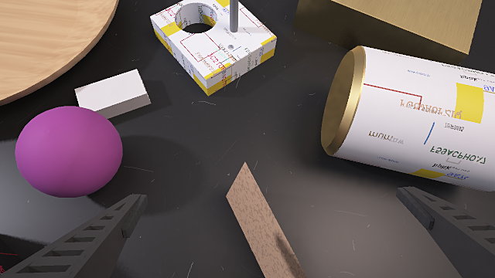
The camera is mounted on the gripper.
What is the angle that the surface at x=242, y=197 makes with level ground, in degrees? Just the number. 77
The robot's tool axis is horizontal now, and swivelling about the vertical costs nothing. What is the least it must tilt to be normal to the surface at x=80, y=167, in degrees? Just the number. 37
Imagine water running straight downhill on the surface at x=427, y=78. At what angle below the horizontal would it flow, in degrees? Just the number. 3
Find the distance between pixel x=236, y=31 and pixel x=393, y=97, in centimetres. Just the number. 13
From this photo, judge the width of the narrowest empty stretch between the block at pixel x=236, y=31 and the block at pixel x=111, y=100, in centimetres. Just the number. 3
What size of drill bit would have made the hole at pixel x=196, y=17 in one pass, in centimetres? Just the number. 4
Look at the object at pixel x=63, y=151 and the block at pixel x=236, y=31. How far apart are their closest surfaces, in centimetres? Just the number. 7
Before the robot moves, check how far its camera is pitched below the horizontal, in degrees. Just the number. 65
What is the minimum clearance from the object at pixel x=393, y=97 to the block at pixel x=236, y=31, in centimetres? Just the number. 6
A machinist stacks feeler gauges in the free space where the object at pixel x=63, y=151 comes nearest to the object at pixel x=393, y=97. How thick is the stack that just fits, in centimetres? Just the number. 13
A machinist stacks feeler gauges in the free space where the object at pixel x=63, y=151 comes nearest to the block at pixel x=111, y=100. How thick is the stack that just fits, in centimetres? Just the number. 1
